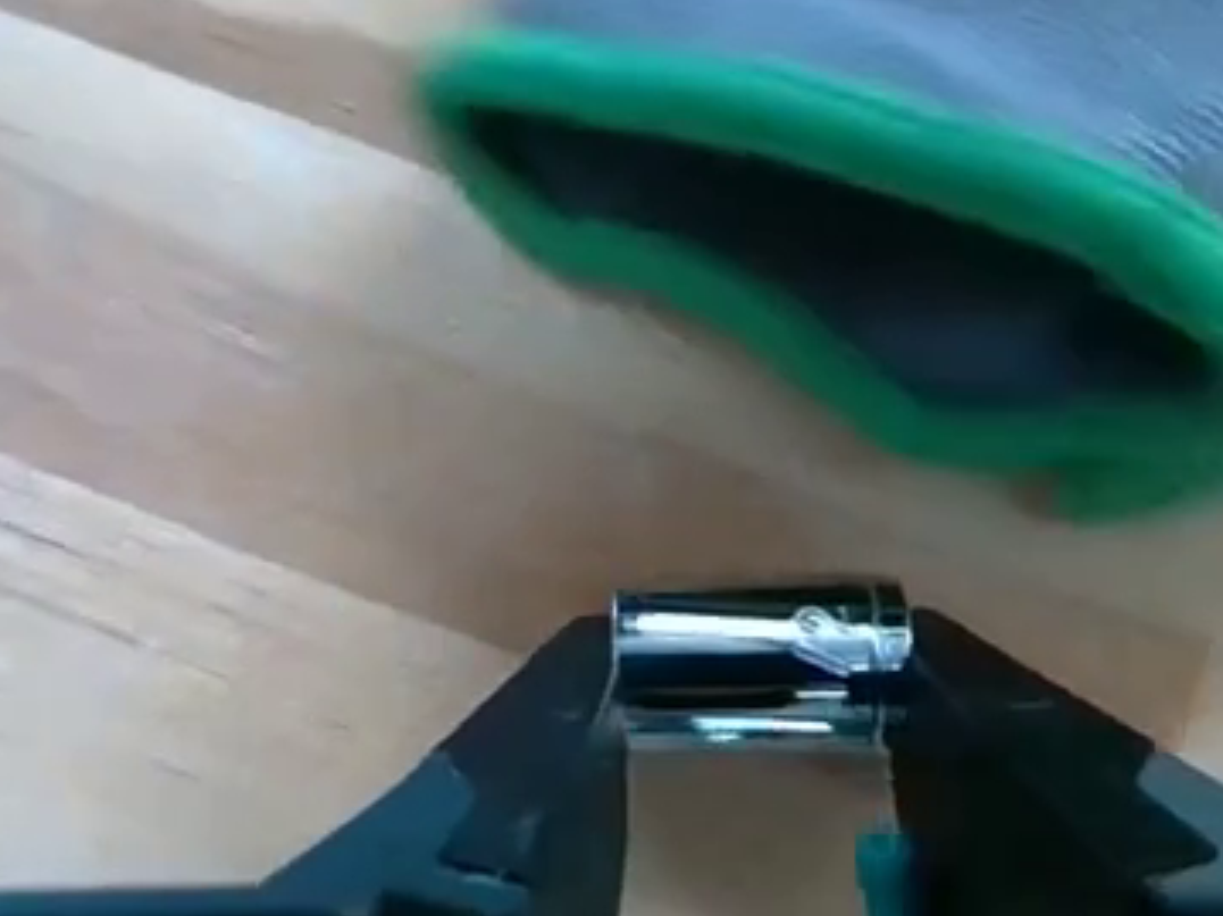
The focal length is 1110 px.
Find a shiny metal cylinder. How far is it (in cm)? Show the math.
Pixel: (754, 665)
Endpoints: (763, 587), (763, 747)
Size in the image = 747 - 587 = 160 px
True size ≈ 1.5 cm
Depth = focal length * true size / size in the image = 1110 * 1.5 / 160 = 10.4 cm
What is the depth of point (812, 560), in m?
0.111
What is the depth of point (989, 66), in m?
0.079
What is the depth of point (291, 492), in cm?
11.2
